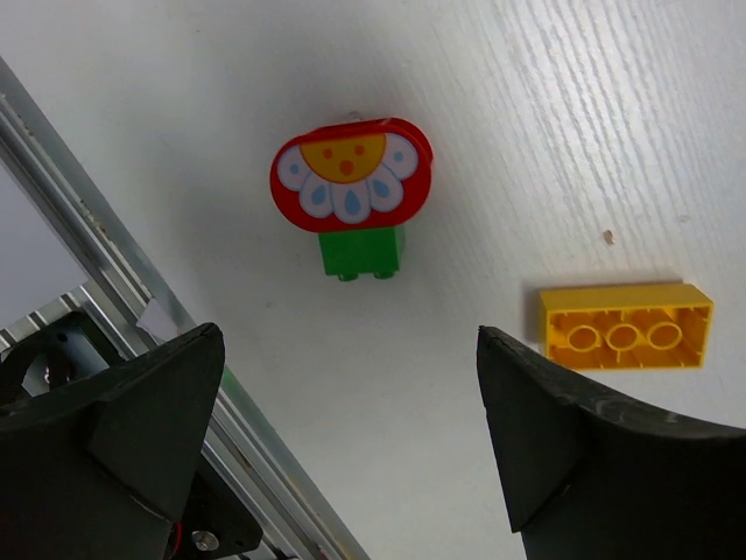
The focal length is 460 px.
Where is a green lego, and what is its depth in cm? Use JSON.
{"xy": [353, 253], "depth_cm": 18.7}
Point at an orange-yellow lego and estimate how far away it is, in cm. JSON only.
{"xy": [620, 327], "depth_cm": 19.6}
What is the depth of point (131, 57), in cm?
19.9
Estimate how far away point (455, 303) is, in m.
0.224
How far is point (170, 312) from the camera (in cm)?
26.0
